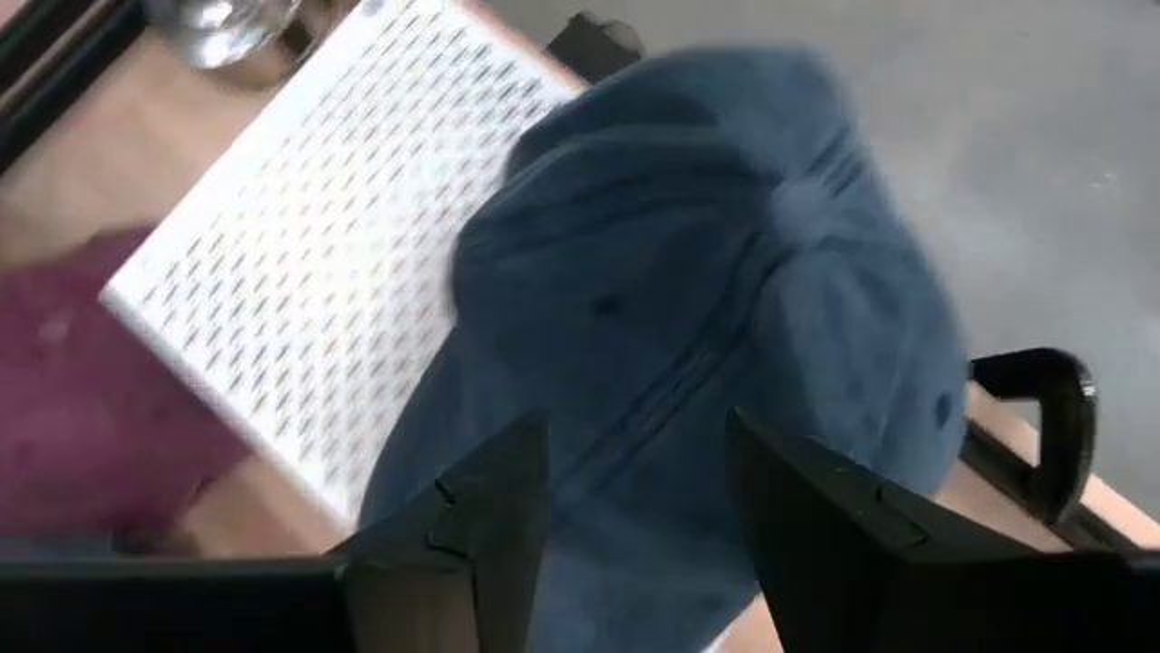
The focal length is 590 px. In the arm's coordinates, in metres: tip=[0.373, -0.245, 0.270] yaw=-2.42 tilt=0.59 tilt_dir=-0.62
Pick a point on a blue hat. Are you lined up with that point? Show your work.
Blue hat: at (695, 280)
Going straight down, the gripper lands at: (661, 437)
Offset right in the image ≈ 0.011 m
Offset up in the image ≈ 0.042 m
Image right, in the arm's axes = (cos(yaw), sin(yaw)) = (cos(-2.42), sin(-2.42)) = (-0.751, -0.661)
Image up, in the arm's axes = (-sin(yaw), cos(yaw)) = (0.661, -0.751)
Move = offset right · image right + offset up · image up = 0.011 · (-0.751, -0.661) + 0.042 · (0.661, -0.751) = (0.020, -0.039) m
New position = tip + move = (0.373, -0.245) + (0.020, -0.039) = (0.393, -0.284) m
Distance to move = √(0.020² + (-0.039)²) = 0.044 m
Lined up (within 0.02 m)? 0.044 ≥ 0.02, so no
